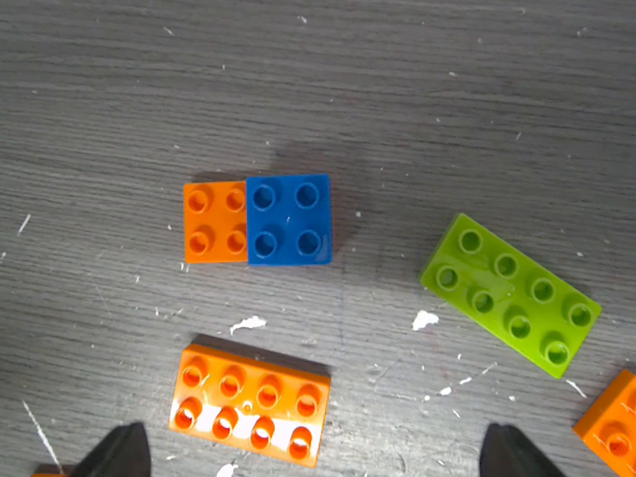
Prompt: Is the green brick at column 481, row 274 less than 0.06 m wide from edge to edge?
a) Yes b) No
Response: a) Yes

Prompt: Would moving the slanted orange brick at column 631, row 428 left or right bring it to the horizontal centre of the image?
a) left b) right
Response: a) left

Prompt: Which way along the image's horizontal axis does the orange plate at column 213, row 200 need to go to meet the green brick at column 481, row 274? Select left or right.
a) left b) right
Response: b) right

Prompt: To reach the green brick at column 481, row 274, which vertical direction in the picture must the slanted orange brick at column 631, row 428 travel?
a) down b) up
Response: b) up

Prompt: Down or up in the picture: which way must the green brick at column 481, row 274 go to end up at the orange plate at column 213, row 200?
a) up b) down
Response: a) up

